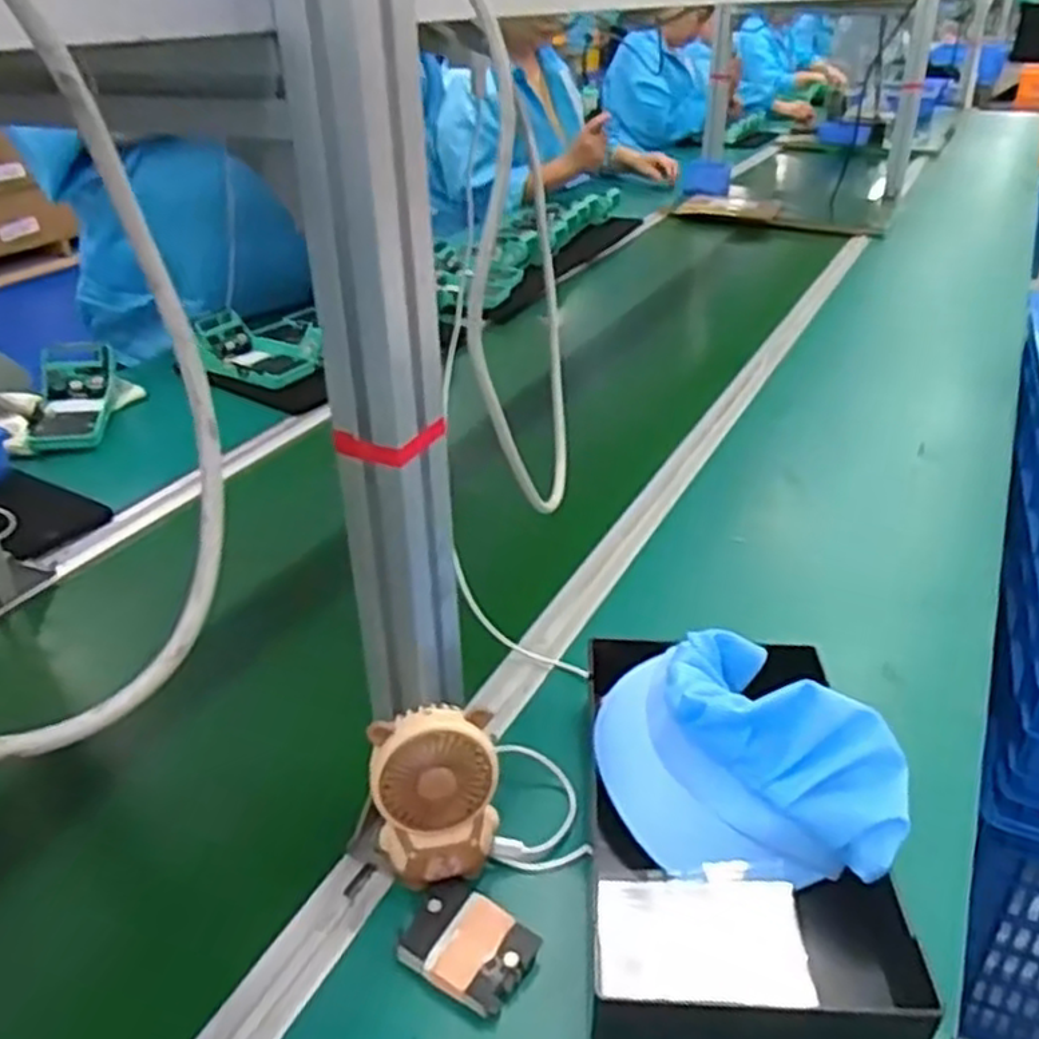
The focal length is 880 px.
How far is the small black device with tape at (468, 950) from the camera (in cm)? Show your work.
Opposite edges: (416, 908), (522, 984)
Actual size ≈ 7.1 cm
Size in pixels = √((522 − 416)² + (984 − 908)²) = 130 px
Depth = focal length × actual size ÷ size in pixels = 880 × 7.1 ÷ 130 = 48.1 cm
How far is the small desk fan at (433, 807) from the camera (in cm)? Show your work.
Opposite edges: (433, 704), (433, 884)
Actual size ≈ 10.1 cm
Size in pixels = 884 − 704 = 180 px
Depth = focal length × actual size ÷ size in pixels = 880 × 10.1 ÷ 180 = 49.4 cm
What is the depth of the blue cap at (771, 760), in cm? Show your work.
Opposite edges: (594, 758), (906, 758)
Actual size ≈ 19.2 cm
Size in pixels = 906 − 594 = 312 px
Depth = focal length × actual size ÷ size in pixels = 880 × 19.2 ÷ 312 = 54.2 cm
